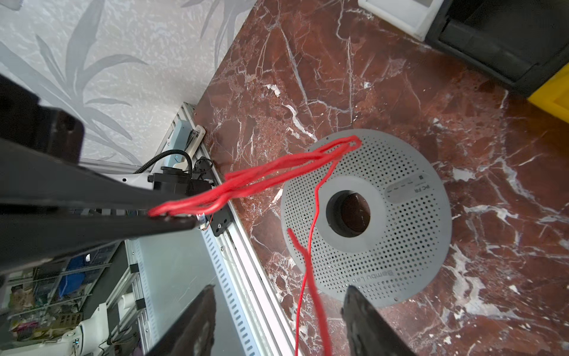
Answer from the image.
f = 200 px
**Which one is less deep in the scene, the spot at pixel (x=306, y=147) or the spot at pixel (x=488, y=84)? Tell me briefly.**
Closer: the spot at pixel (x=488, y=84)

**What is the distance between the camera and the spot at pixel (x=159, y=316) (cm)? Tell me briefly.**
It's about 60.3 cm away.

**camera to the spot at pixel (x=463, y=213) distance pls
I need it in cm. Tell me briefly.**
23.7 cm from the camera.

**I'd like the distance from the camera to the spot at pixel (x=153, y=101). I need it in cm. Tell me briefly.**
It's 60.0 cm away.

